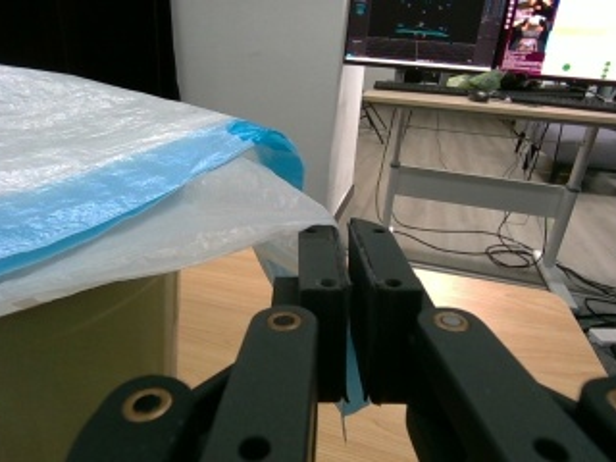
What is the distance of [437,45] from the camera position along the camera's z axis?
5.483ft

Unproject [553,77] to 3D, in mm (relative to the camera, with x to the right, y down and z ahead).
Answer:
(929, -580, 1580)

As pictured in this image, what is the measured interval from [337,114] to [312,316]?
5.940 feet

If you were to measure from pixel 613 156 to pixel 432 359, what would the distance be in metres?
3.356

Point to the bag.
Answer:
(43,193)

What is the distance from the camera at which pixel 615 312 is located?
1.599m

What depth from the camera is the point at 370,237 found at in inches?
3.83

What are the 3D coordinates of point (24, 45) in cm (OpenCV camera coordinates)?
(-87.8, -57.5, 127.5)

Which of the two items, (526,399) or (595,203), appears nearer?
(526,399)

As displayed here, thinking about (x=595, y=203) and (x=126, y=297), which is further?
(x=595, y=203)

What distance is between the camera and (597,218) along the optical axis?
2.559 metres

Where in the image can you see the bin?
(22,366)

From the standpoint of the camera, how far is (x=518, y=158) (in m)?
3.682

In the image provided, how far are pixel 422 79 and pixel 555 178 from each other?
1.567 m

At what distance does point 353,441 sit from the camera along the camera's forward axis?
30.8 centimetres

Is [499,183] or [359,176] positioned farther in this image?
[359,176]

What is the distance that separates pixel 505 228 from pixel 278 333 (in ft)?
8.147

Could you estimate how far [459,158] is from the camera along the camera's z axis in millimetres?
3556

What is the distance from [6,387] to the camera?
140mm
